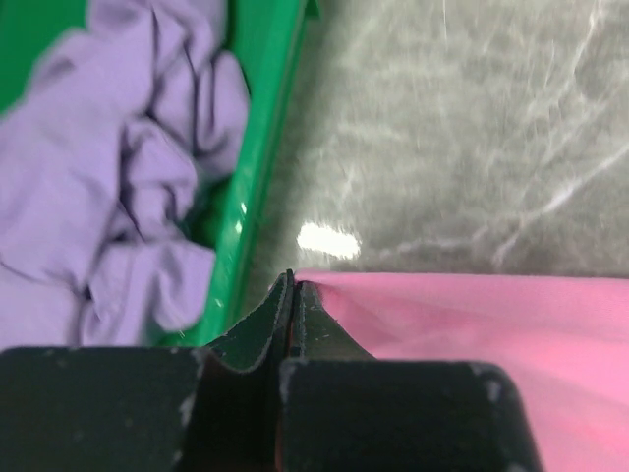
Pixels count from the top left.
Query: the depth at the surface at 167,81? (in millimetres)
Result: 213
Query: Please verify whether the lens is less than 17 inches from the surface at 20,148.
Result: Yep
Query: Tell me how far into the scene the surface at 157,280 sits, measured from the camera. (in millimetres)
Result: 192
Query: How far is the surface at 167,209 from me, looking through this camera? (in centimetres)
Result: 20.4
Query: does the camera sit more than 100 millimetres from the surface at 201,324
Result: Yep
